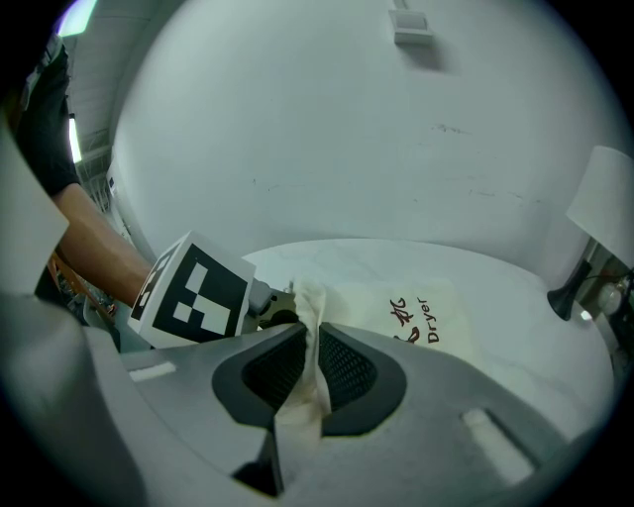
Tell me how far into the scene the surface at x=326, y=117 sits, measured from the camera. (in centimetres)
30.3
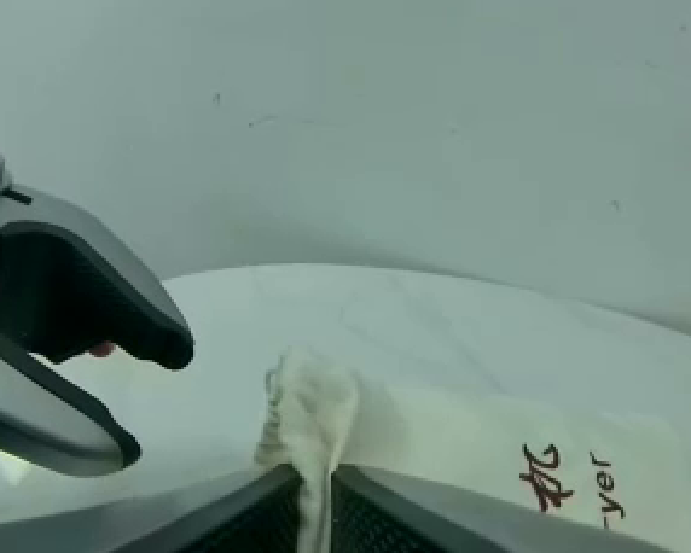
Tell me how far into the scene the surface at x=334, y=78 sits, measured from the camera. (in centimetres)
39.7
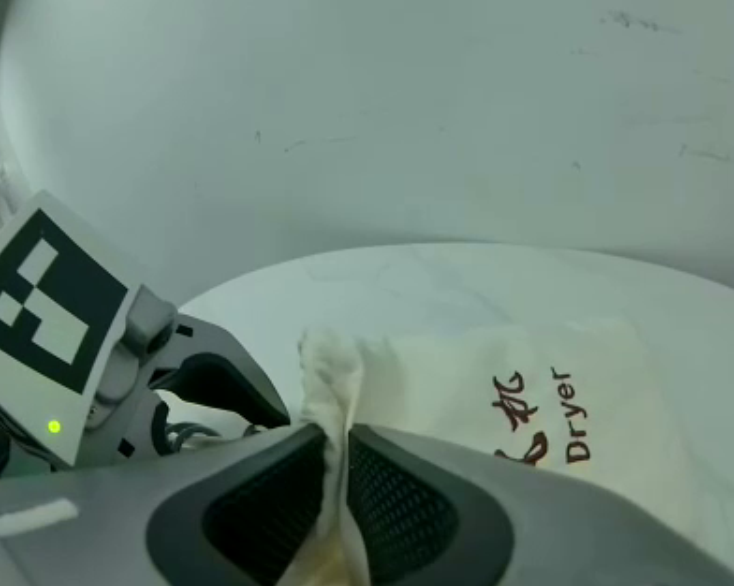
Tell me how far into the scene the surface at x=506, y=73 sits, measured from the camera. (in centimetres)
28.0
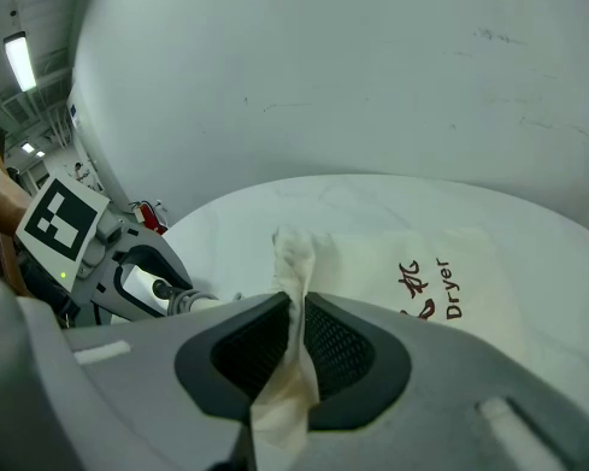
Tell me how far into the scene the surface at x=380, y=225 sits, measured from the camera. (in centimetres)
28.3
